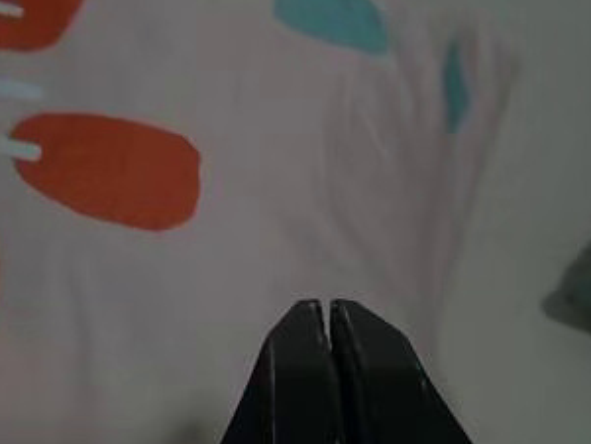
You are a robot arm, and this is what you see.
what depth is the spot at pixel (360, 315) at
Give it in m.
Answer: 0.099 m
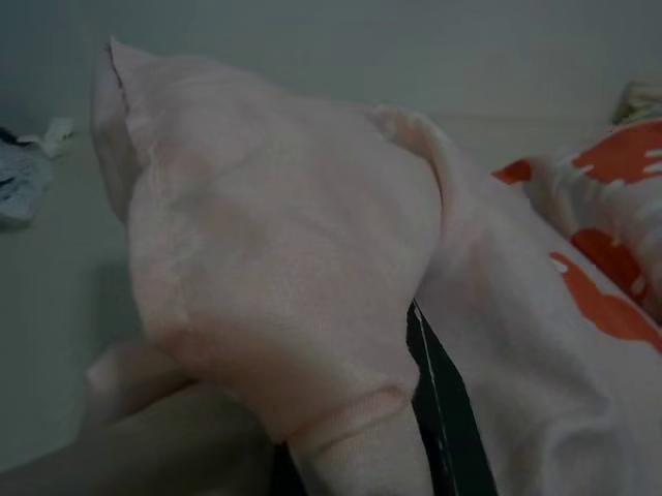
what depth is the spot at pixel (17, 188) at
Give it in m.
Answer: 0.665 m
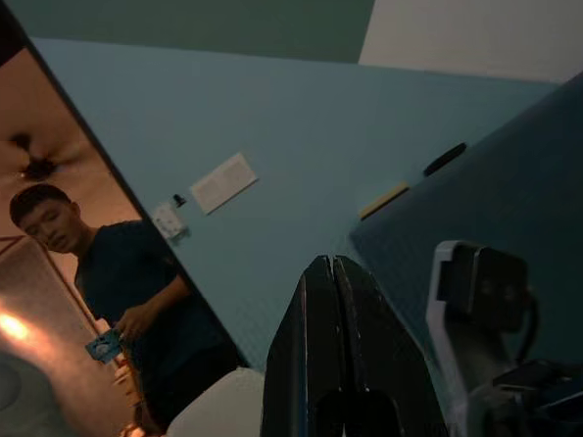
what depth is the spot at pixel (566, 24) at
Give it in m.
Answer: 0.846 m
